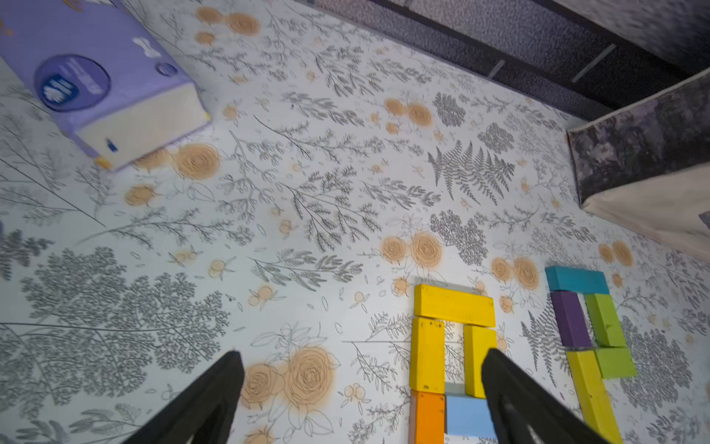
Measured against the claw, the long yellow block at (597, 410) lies right.
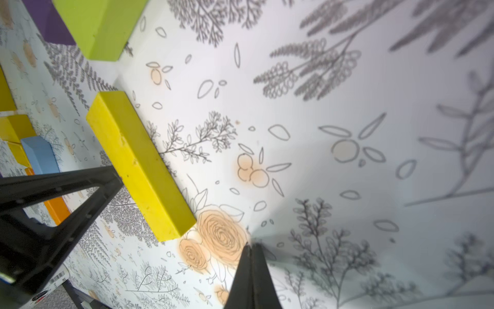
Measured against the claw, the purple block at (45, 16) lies left.
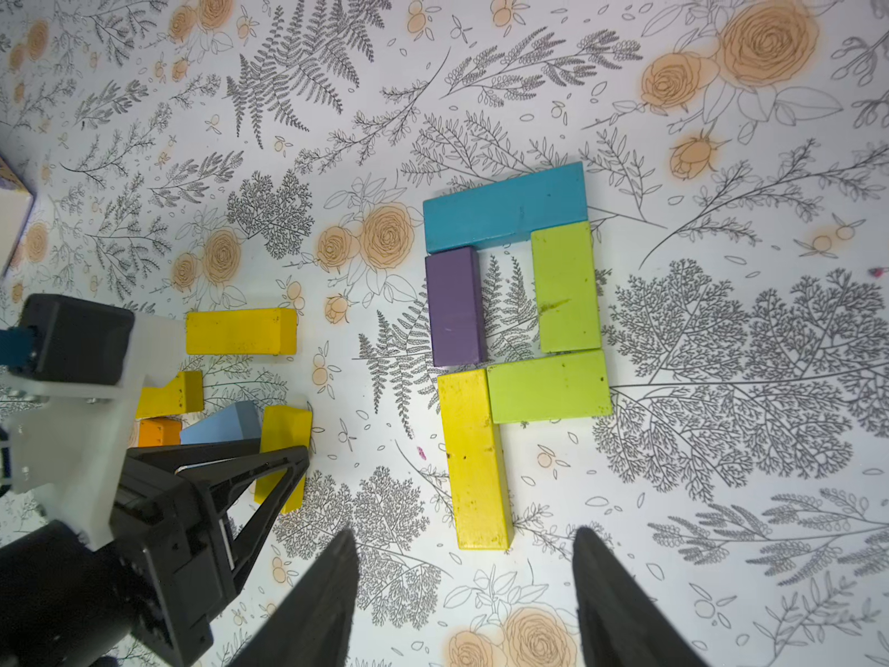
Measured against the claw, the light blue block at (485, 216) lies right.
